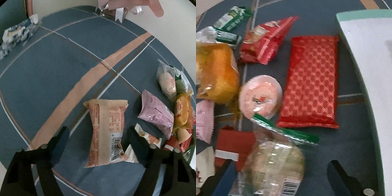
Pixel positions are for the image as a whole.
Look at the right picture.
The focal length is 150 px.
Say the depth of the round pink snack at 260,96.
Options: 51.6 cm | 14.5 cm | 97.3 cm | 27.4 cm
14.5 cm
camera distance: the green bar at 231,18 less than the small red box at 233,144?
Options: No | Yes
No
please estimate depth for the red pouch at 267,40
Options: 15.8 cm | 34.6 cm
15.8 cm
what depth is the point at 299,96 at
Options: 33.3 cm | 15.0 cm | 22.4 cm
15.0 cm
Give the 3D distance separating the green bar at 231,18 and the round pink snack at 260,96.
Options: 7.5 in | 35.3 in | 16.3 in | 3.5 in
7.5 in
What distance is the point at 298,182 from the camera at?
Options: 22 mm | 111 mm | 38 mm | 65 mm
111 mm
